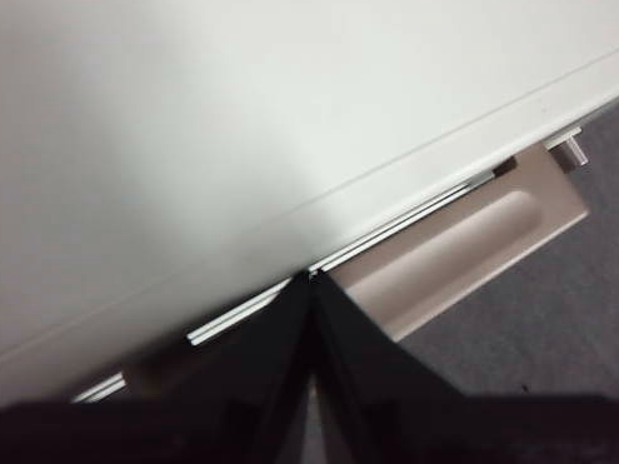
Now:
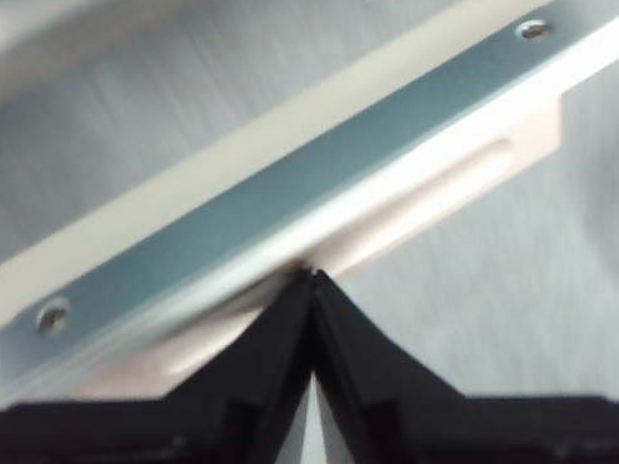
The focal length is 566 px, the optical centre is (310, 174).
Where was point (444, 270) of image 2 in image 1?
out of view
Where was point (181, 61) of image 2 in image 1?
hidden
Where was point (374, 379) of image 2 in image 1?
on the gripper
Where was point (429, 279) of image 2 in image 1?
out of view
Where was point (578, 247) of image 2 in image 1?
out of view
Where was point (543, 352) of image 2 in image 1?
out of view
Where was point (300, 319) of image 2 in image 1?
on the gripper
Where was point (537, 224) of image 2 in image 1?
out of view
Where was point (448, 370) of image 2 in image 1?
out of view
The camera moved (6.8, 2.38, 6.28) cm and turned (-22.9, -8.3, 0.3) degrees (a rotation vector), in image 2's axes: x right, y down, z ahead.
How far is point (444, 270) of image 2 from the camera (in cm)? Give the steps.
Same point in image 1: out of view, so can't triangulate
Depth ≈ 29.1 cm
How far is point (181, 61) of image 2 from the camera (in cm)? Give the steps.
Same point in image 1: hidden, so can't triangulate
Depth ≈ 27.0 cm
